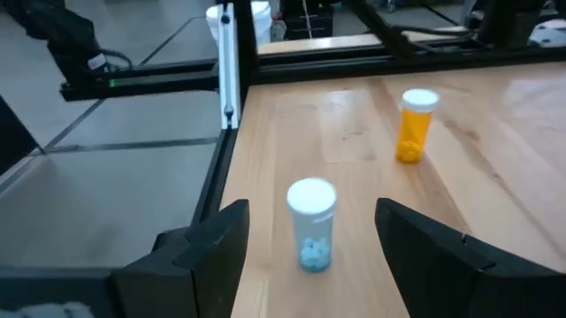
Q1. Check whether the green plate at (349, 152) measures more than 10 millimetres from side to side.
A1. This photo doesn't show any green plate.

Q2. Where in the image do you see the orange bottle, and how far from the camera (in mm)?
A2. (416, 124), 228 millimetres

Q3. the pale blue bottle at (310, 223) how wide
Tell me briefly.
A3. Best guess: 22 millimetres.

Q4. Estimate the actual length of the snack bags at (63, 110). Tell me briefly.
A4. No snack bags in view, so I can't say.

